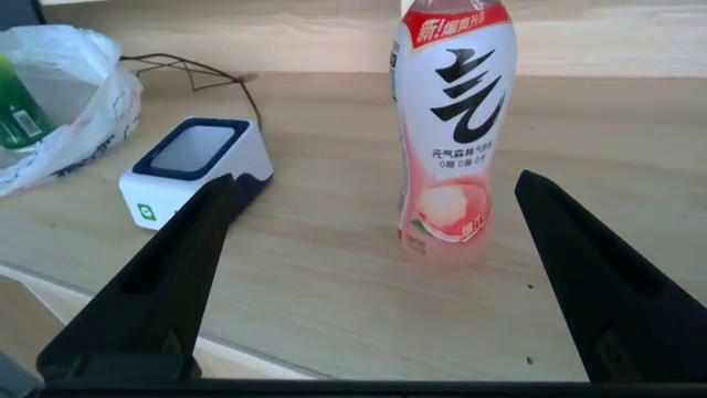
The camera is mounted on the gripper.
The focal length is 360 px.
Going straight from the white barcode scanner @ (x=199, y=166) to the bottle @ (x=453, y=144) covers 22.3 cm.
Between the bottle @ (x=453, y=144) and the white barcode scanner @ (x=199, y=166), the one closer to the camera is the bottle.
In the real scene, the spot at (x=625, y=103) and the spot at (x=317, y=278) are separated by 39.3 cm, point to point.
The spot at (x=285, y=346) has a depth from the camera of 22.7 cm.
